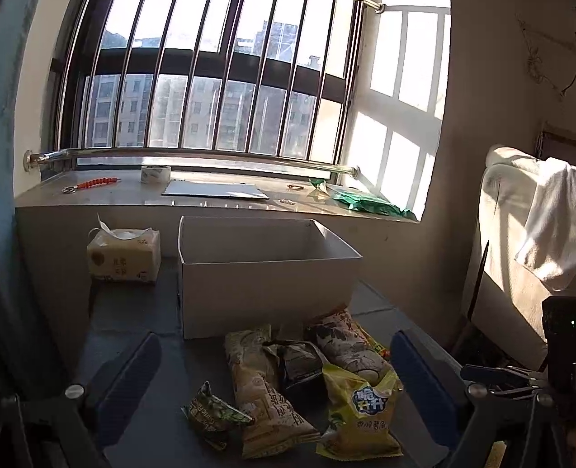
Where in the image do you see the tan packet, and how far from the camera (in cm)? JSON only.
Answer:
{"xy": [265, 394], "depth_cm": 24.3}

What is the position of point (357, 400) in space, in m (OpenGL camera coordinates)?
(0.072, -0.166, -0.237)

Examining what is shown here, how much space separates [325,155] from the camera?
3.939 ft

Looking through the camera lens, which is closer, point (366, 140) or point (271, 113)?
point (271, 113)

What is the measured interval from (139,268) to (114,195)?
263 millimetres

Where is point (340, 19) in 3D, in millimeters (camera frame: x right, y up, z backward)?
(255, 1017, -1009)

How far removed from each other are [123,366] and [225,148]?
1.011 meters

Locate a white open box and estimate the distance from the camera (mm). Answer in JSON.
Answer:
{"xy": [265, 272], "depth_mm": 371}

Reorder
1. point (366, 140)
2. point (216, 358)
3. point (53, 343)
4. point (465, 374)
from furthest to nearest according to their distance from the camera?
point (366, 140), point (53, 343), point (216, 358), point (465, 374)

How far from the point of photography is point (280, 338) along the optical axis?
1.199 feet

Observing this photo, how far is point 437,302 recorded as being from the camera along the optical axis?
1069 millimetres

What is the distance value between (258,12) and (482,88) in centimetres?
90.7

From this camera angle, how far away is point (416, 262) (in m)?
0.913

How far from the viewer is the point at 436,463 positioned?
0.199m

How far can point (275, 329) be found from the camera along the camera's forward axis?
409mm

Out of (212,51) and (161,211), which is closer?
(161,211)

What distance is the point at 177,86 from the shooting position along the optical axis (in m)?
0.853

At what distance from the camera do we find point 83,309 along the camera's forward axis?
540 mm

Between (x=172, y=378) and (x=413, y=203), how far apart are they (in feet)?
2.883
